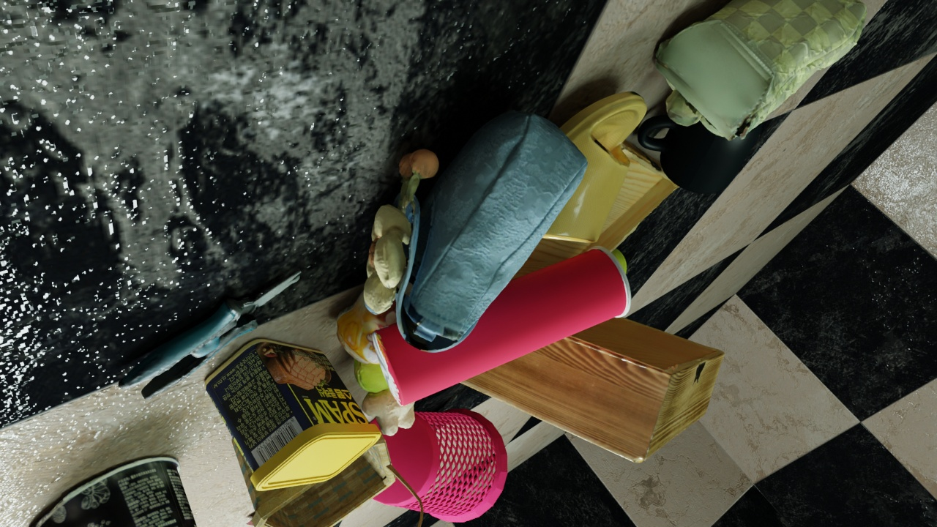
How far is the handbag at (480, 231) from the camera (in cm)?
50.3
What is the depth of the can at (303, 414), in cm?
60.3
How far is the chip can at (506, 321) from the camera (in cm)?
58.9
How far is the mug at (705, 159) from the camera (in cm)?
72.2
